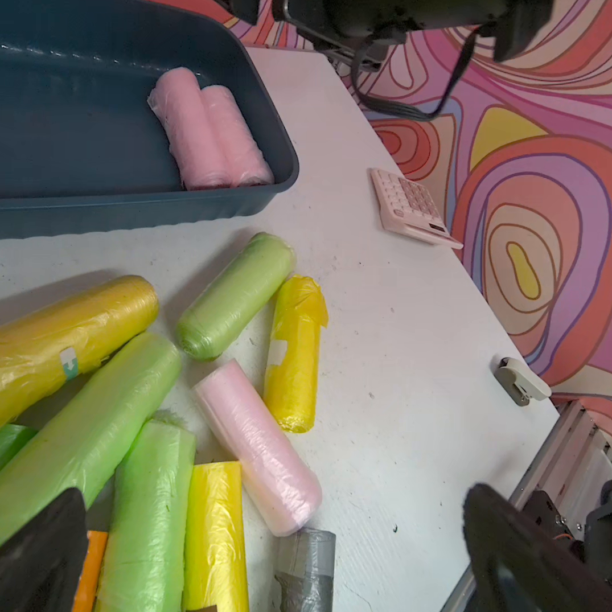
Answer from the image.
Is the target, the light green roll located at (73, 455), left or right of where the fingers are?
=> Left
Forward gap along the tool axis between gripper tips and the light green roll located at (73, 455)?
=> 10.1 cm
